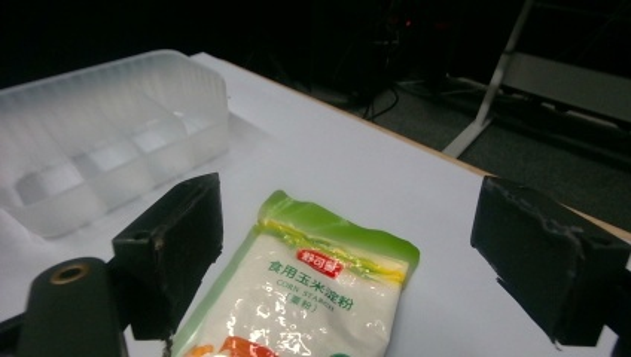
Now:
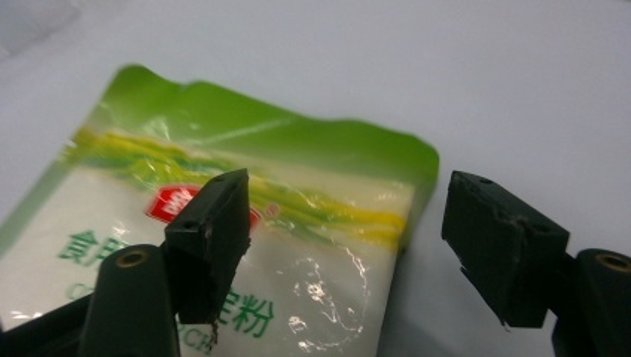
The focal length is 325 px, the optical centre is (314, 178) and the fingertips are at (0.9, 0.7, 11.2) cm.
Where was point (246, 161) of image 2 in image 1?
[334, 243]
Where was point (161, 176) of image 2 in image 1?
[298, 243]
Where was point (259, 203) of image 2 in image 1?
[343, 261]
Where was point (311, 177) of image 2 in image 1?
[364, 253]
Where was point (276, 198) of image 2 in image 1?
[350, 260]
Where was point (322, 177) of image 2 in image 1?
[368, 254]
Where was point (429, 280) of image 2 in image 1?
[412, 317]
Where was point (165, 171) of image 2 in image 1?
[300, 242]
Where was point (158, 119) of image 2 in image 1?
[290, 217]
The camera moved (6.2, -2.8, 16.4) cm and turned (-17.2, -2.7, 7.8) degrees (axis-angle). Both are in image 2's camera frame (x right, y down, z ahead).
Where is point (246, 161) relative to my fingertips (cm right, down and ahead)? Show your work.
Same point in image 1: (334, 243)
Lens distortion: small
With the camera's turn undone = (334, 243) rotated by (17.2, 2.7, -7.8) degrees = (351, 140)
Shift in x = 351 - 246 = 105 px
Pixels from centre = 351 - 314 = 37 px
Depth = (focal length * move right - pixels from centre * move ahead) / shift = (325 * 6.2 - 37 * 16.4) / 105 = (2015 - 606.8) / 105 = 1408.2 / 105 = 13.4 cm
Right of the camera = (x - centre x) * depth / focal length = (246 - 314) * 13.4 / 325 = -2.8 cm
Down from the camera = (y - centre y) * depth / focal length = (161 - 178) * 13.4 / 325 = -0.7 cm
Offset = (right, down, depth) - fingertips = (-2.8, -0.7, 13.4) - (0.9, 0.7, 11.2) = (-3.7, -1.4, 2.2) cm
Between the fingers? no
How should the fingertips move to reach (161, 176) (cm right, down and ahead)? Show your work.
Same point in image 1: (298, 243)
Lens distortion: small
With the camera's turn undone = (298, 243) rotated by (17.2, 2.7, -7.8) degrees = (316, 145)
Shift in x = 316 - 161 = 155 px
Pixels from centre = 316 - 314 = 2 px
Depth = (focal length * move right - pixels from centre * move ahead) / shift = (325 * 6.2 - 2 * 16.4) / 155 = (2015 - 32.8) / 155 = 1982.2 / 155 = 12.8 cm
Right of the camera = (x - centre x) * depth / focal length = (161 - 314) * 12.8 / 325 = -6.0 cm
Down from the camera = (y - centre y) * depth / focal length = (176 - 178) * 12.8 / 325 = -0.1 cm
Offset = (right, down, depth) - fingertips = (-6.0, -0.1, 12.8) - (0.9, 0.7, 11.2) = (-6.9, -0.8, 1.6) cm
Between the fingers? no
